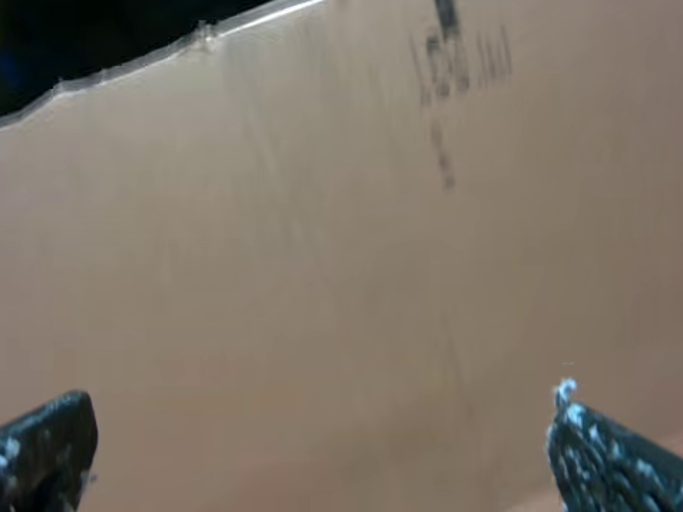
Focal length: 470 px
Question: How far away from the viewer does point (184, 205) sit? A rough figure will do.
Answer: 50 cm.

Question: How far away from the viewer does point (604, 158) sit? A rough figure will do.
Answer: 58 cm.

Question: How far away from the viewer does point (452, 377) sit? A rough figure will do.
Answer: 64 cm.

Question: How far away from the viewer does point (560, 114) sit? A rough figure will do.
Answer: 55 cm.

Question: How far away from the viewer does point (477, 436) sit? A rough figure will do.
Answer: 68 cm.

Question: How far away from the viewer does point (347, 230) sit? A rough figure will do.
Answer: 55 cm.

